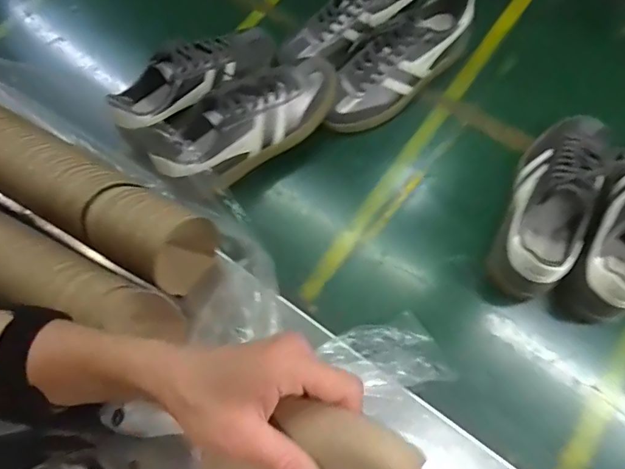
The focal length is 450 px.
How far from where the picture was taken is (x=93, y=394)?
11.42 inches

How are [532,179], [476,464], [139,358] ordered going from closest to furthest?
[139,358]
[476,464]
[532,179]

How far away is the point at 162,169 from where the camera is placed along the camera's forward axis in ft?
1.865

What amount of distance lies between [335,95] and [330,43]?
10.6 cm

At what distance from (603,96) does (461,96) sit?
0.250 meters

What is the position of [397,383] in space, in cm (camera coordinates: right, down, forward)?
(9.1, 16.0, 48.8)

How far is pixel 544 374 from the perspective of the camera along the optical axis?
529 millimetres

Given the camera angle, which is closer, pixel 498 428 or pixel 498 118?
pixel 498 428

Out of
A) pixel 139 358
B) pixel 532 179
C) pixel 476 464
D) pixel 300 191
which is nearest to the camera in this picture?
pixel 139 358

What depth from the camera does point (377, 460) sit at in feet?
0.829

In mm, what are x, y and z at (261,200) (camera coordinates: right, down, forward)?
(-75, -50, 662)

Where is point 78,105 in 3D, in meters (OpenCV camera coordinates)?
(-0.472, -0.261, 0.917)

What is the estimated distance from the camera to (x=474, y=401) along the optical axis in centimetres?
51.8

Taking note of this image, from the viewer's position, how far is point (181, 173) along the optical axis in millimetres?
577

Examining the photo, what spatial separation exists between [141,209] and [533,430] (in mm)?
483

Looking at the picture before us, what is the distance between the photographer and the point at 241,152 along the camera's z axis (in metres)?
0.590

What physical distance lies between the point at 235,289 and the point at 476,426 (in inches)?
12.27

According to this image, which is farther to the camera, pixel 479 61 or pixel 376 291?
pixel 479 61

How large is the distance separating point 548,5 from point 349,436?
80.9 cm

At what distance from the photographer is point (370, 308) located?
56.6cm

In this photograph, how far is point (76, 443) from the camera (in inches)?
18.89

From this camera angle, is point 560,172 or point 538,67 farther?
point 538,67

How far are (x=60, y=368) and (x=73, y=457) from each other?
0.275 metres
